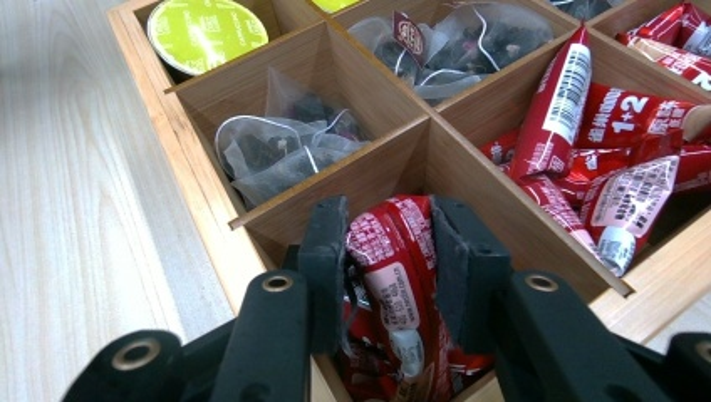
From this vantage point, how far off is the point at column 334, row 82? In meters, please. 0.166 meters.
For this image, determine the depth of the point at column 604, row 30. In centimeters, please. 13.5 centimeters.
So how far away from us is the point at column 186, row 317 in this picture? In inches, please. 6.6 inches.
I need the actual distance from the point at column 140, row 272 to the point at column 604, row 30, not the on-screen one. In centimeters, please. 23.0 centimeters.
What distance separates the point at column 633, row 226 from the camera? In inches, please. 3.7 inches.
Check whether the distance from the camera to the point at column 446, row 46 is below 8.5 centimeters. No.
